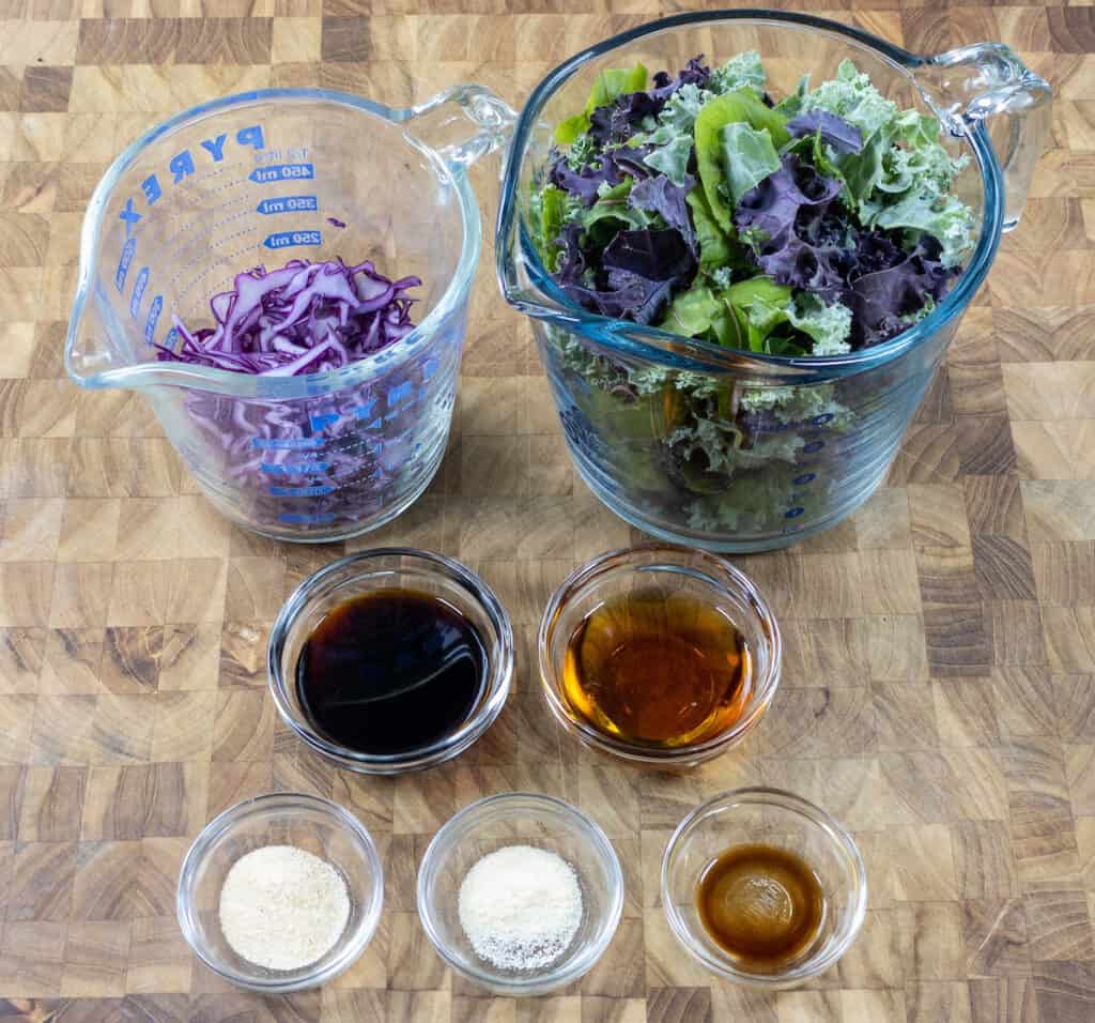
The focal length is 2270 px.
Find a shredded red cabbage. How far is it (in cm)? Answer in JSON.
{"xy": [312, 430], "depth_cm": 71.4}
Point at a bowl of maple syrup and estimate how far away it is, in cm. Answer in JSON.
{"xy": [659, 655], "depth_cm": 75.3}
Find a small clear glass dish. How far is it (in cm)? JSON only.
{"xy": [373, 582], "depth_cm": 76.0}
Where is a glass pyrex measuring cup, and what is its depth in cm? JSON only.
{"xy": [760, 401], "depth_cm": 67.4}
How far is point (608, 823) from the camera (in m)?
0.73
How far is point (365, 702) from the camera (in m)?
0.74
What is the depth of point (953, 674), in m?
0.75
